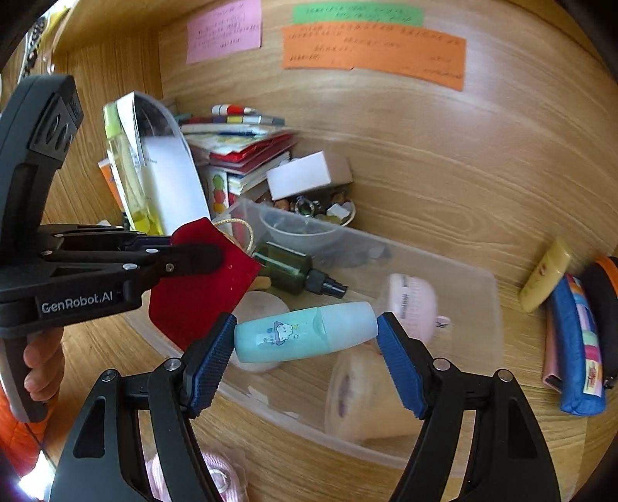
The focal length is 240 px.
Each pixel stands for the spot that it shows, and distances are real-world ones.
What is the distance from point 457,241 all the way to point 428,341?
18.4 centimetres

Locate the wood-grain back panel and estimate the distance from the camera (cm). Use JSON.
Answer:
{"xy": [425, 155], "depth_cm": 22.2}

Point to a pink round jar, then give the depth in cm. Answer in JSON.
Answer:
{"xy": [413, 305], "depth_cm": 13.5}

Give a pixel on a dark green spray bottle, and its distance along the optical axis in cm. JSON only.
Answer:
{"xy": [286, 267], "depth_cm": 21.5}

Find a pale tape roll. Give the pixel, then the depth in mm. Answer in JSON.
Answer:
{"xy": [367, 398], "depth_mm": 102}

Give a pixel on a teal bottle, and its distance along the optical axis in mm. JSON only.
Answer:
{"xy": [305, 336], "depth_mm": 106}

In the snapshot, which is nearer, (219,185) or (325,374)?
(325,374)

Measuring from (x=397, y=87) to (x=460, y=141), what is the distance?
3.46 inches

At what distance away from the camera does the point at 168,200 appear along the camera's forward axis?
0.269m

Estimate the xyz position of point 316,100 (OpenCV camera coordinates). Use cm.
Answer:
(1.3, -18.4, 23.8)

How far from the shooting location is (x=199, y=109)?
12.07 inches

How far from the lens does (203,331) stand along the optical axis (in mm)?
141

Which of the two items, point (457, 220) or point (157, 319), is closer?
point (157, 319)

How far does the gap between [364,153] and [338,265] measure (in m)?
0.136

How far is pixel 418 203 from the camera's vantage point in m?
0.259

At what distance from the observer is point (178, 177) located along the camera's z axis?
228 millimetres

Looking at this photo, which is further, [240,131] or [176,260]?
[240,131]

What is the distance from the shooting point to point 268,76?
238 millimetres

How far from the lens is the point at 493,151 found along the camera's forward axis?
177mm

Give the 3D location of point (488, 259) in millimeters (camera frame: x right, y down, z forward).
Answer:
(242, 4, 247)

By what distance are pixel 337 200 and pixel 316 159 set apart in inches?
2.36

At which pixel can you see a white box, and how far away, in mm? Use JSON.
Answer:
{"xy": [305, 176], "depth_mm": 227}

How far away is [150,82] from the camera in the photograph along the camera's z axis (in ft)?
0.884
